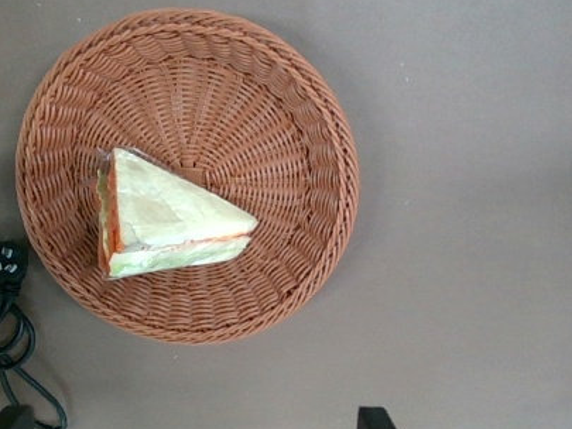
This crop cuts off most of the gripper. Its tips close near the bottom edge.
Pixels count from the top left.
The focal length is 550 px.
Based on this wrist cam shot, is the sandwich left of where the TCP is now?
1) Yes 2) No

1)

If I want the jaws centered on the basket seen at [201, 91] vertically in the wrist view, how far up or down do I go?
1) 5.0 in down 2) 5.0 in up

2)

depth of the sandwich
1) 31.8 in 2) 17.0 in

2)

